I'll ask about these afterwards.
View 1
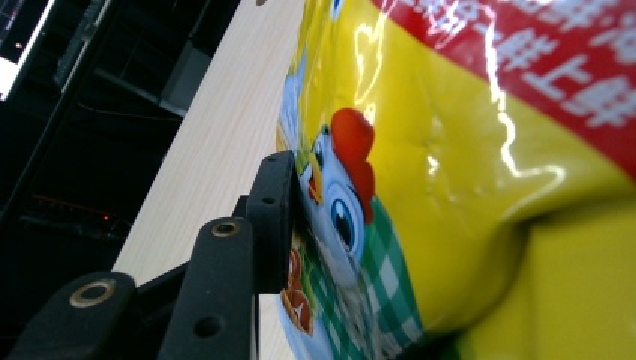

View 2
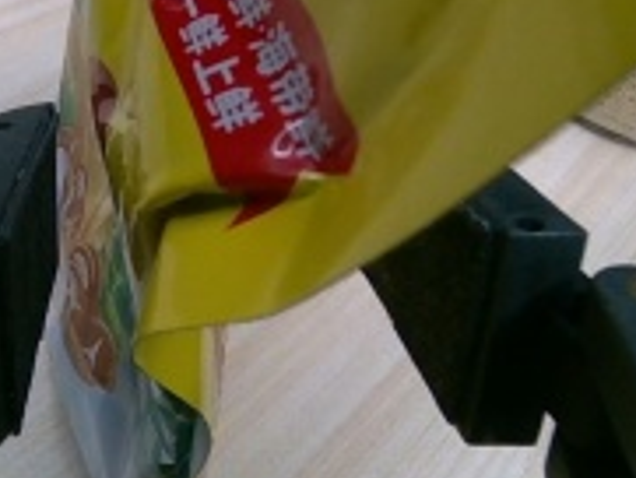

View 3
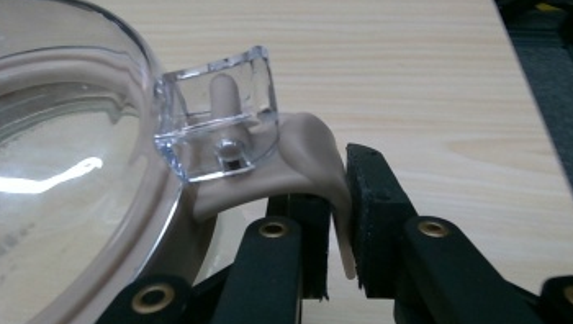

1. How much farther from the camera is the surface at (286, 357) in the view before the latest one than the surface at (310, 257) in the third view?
103 mm.
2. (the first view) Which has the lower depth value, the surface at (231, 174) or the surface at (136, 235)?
The surface at (231, 174).
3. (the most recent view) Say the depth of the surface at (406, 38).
255 mm.
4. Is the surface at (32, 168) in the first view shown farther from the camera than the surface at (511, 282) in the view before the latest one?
Yes.
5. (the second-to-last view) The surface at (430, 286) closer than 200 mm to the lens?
Yes.
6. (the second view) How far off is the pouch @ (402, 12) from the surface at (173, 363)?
28 mm.
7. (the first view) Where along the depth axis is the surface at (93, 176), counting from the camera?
1633 mm.
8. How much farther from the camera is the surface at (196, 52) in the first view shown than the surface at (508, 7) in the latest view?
564 mm.
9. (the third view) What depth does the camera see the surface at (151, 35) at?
282 mm.
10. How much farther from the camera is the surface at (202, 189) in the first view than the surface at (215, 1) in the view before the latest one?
315 mm.
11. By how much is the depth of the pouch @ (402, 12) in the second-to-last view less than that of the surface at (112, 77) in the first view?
1371 mm.
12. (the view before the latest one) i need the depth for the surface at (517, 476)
184 mm.
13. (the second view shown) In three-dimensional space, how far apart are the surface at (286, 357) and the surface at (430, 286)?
89 mm.
